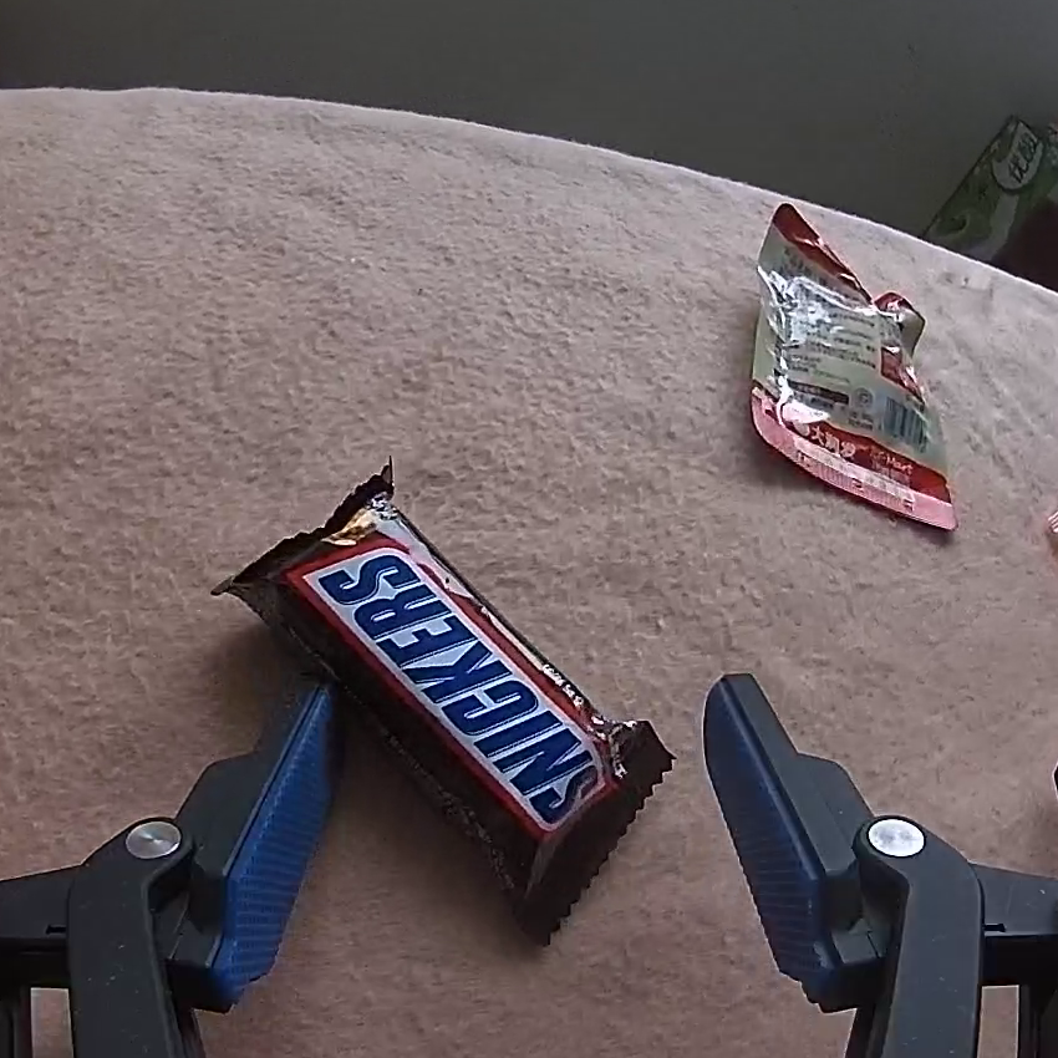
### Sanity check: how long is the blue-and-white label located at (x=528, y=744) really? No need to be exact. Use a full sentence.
The object referred to as the blue-and-white label located at (x=528, y=744) is roughly 5 cm long.

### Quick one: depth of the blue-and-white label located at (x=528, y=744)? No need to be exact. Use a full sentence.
The camera's distance to the blue-and-white label located at (x=528, y=744) comes out to 11 cm.

